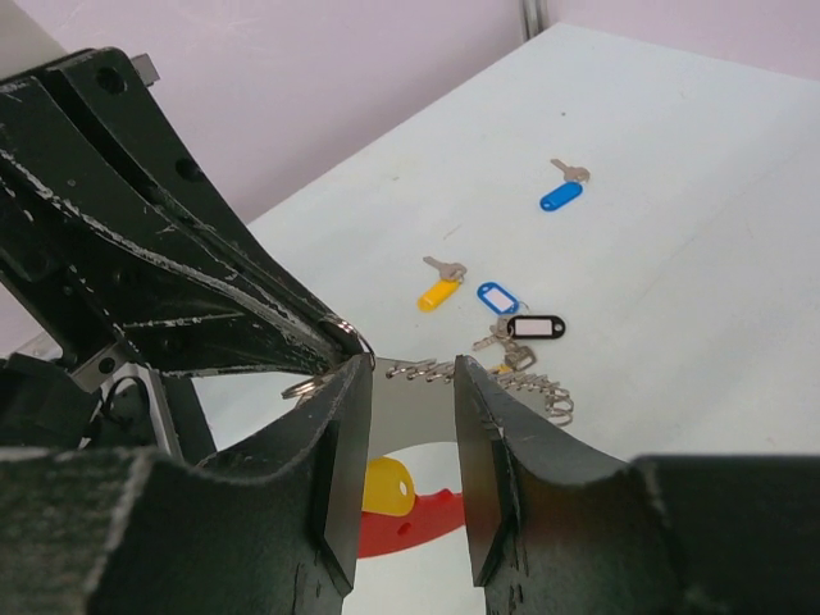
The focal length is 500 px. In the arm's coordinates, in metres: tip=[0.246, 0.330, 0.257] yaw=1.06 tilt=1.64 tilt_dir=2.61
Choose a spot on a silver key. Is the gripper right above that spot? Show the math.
Silver key: pixel (573, 173)
Where the gripper would land: (442, 423)
Error right in the picture ≈ 0.109 m
Error up in the picture ≈ 0.380 m
Picture right, in the arm's axes = (cos(yaw), sin(yaw)) = (cos(1.06), sin(1.06)) = (0.489, 0.872)
Picture up, in the arm's axes = (-sin(yaw), cos(yaw)) = (-0.872, 0.489)
Move = error right · picture right + error up · picture up = 0.109 · (0.489, 0.872) + 0.380 · (-0.872, 0.489) = (-0.278, 0.281) m
Goal = tip + move = (0.246, 0.330) + (-0.278, 0.281) = (-0.032, 0.611) m
Length of the move = √((-0.278)² + 0.281²) = 0.395 m
Lined up (within 0.02 m)? 0.395 ≥ 0.02, so no
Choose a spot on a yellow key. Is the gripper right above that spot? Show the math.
Yellow key: pixel (433, 297)
Where the gripper would land: (442, 423)
Error right in the picture ≈ -0.052 m
Error up in the picture ≈ 0.250 m
Picture right, in the arm's axes = (cos(yaw), sin(yaw)) = (cos(1.06), sin(1.06)) = (0.489, 0.872)
Picture up, in the arm's axes = (-sin(yaw), cos(yaw)) = (-0.872, 0.489)
Move = error right · picture right + error up · picture up = -0.052 · (0.489, 0.872) + 0.250 · (-0.872, 0.489) = (-0.243, 0.077) m
Goal = tip + move = (0.246, 0.330) + (-0.243, 0.077) = (0.003, 0.407) m
Length of the move = √((-0.243)² + 0.077²) = 0.255 m
Lined up (within 0.02 m)? 0.255 ≥ 0.02, so no
